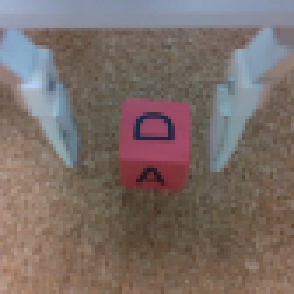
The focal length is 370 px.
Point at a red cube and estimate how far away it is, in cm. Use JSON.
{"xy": [155, 145], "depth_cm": 17.6}
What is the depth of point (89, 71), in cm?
23.6
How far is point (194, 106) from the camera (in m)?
0.226
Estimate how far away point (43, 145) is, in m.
0.212
